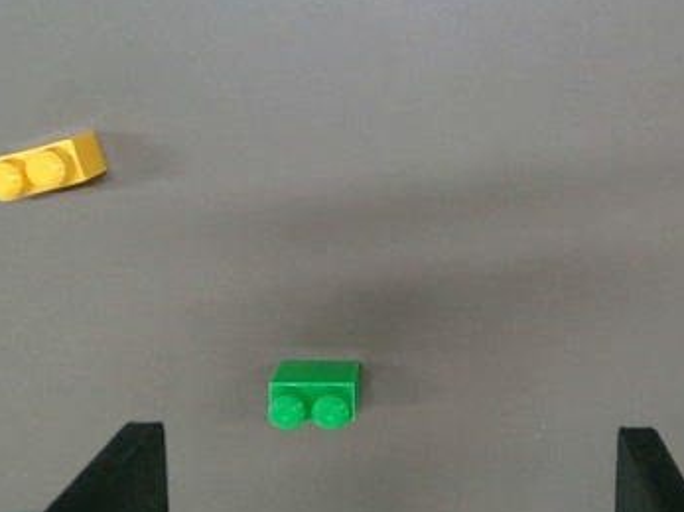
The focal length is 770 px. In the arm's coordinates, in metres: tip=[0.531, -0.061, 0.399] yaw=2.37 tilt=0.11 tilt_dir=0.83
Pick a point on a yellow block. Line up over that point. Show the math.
Yellow block: at (64, 164)
Spot straight below the gripper: (427, 127)
Offset right in the picture: about -0.247 m
Offset up in the picture: about -0.011 m
Picture right, in the arm's axes = (cos(yaw), sin(yaw)) = (cos(2.37), sin(2.37)) = (-0.717, 0.697)
Picture up, in the arm's axes = (-sin(yaw), cos(yaw)) = (-0.697, -0.717)
Move = offset right * picture right + offset up * picture up = -0.247 * (-0.717, 0.697) + (-0.011) * (-0.697, -0.717) = (0.185, -0.164) m
Goal = tip + move = (0.531, -0.061) + (0.185, -0.164) = (0.716, -0.225) m
Distance to move = sqrt(0.185^2 + (-0.164)^2) = 0.247 m
Lined up before moving (within 0.02 m)? 0.247 >= 0.02, so no
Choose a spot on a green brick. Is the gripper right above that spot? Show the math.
Green brick: at (316, 392)
Spot straight below the gripper: (427, 127)
Offset right in the picture: about -0.085 m
Offset up in the picture: about -0.186 m
Picture right, in the arm's axes = (cos(yaw), sin(yaw)) = (cos(2.37), sin(2.37)) = (-0.717, 0.697)
Picture up, in the arm's axes = (-sin(yaw), cos(yaw)) = (-0.697, -0.717)
Move = offset right * picture right + offset up * picture up = -0.085 * (-0.717, 0.697) + (-0.186) * (-0.697, -0.717) = (0.191, 0.074) m
Goal = tip + move = (0.531, -0.061) + (0.191, 0.074) = (0.722, 0.013) m
Distance to move = sqrt(0.191^2 + 0.074^2) = 0.205 m
Lined up (within 0.02 m)? 0.205 >= 0.02, so no
